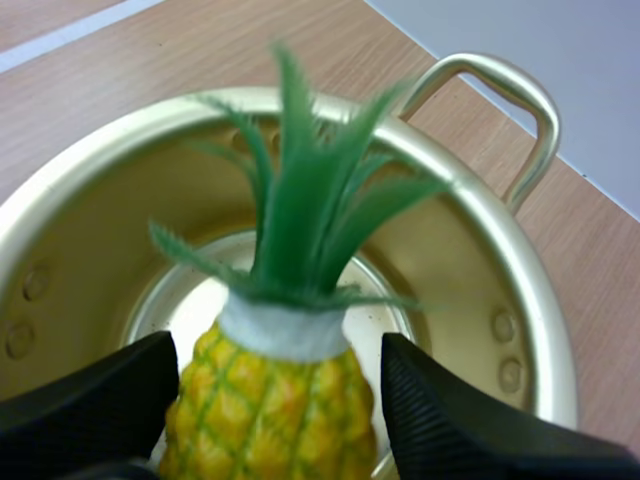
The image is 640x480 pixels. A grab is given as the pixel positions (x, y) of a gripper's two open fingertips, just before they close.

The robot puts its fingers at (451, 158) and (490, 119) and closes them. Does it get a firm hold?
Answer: Yes

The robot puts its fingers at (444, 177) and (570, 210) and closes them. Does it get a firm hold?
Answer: No

